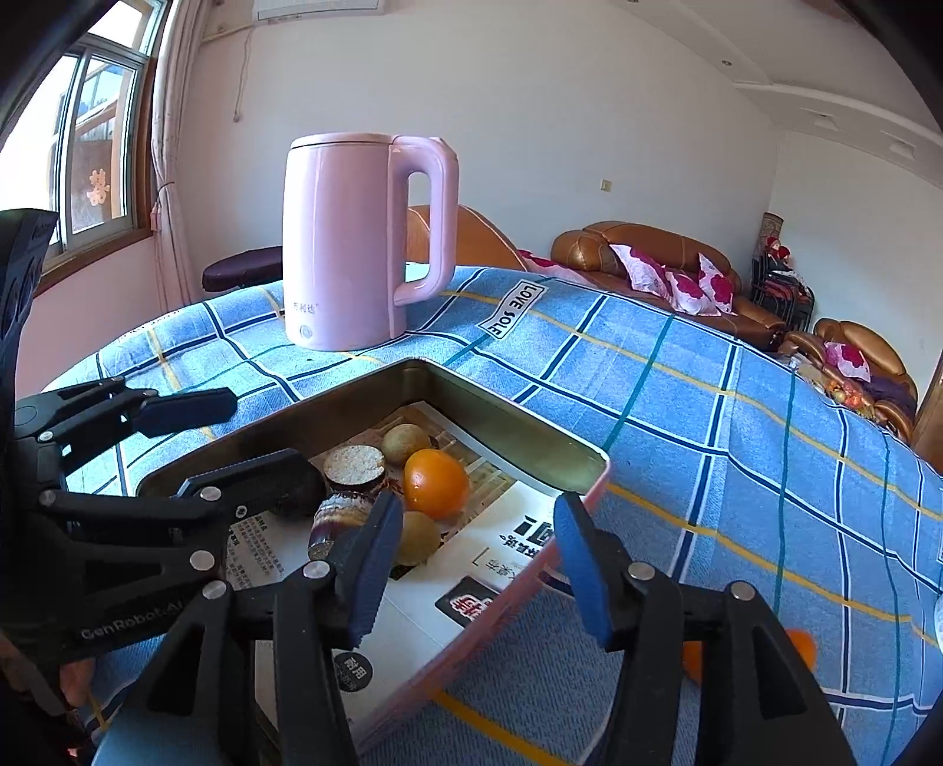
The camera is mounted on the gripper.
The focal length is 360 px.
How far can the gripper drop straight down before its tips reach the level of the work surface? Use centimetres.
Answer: The tips are 5.4 centimetres up.
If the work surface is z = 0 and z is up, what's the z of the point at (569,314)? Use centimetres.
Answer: Its height is 3.3 centimetres.
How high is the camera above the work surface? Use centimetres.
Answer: The camera is at 15.8 centimetres.
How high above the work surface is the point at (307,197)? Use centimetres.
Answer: It's 14.7 centimetres up.
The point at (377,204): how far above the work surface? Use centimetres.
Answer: Its height is 13.5 centimetres.
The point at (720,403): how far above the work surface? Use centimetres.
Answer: Its height is 2.0 centimetres.
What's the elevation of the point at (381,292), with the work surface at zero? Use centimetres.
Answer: It's 4.7 centimetres up.
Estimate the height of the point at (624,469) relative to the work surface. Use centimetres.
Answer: It's 0.0 centimetres up.
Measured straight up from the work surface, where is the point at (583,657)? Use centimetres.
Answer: Its height is 0.0 centimetres.
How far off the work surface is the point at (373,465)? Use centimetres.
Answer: It's 2.9 centimetres up.
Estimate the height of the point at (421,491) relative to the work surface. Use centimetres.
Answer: It's 2.1 centimetres up.
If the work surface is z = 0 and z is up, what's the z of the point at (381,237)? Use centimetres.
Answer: It's 10.2 centimetres up.
